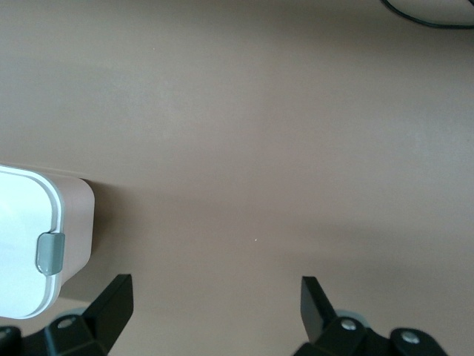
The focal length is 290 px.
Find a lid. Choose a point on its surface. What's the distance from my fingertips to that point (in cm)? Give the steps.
Where the fingertips would meet: at (219, 283), depth ≈ 16.4 cm
Lid: at (32, 239), depth ≈ 44.0 cm
Ahead = object depth - fingertip depth = 44.0 - 16.4 = 27.6 cm
Right of the fingertips ≈ -31.0 cm
Down from the fingertips ≈ 3.3 cm
Distance = √(ahead² + right² + down²) = √(27.6² + (-31.0)² + 3.3²) = 41.6 cm
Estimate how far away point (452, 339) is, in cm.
55.4
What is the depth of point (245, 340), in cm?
58.6
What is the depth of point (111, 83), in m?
0.556
